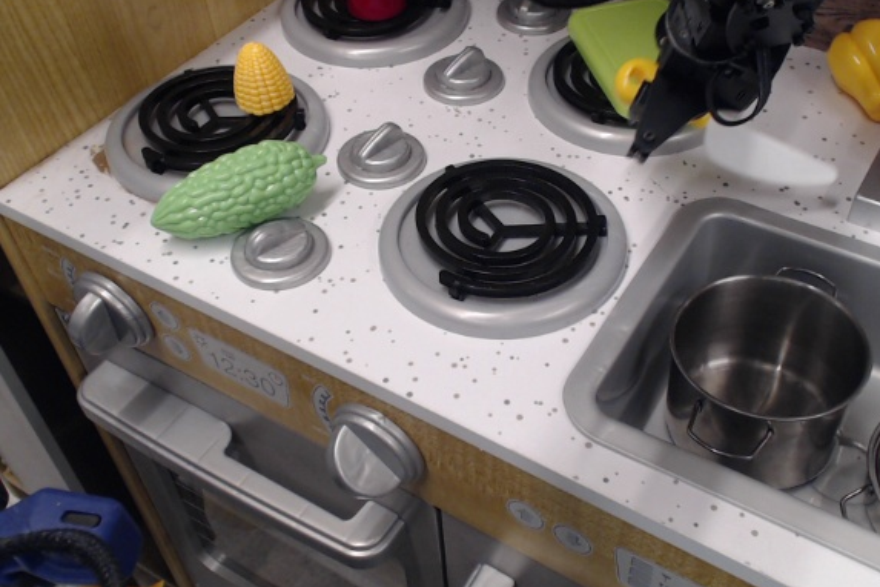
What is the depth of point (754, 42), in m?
0.377
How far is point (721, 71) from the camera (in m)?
0.416
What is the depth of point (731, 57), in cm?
40.2
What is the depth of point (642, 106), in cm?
46.0
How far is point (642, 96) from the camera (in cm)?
46.1
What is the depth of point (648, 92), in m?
0.461
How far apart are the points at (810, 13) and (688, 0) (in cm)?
5.0
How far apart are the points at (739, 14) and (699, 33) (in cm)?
5.2
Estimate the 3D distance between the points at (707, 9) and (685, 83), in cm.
7.2
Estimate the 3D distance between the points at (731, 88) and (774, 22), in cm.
7.0
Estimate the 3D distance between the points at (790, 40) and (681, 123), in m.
0.071
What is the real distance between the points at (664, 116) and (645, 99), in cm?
2.0
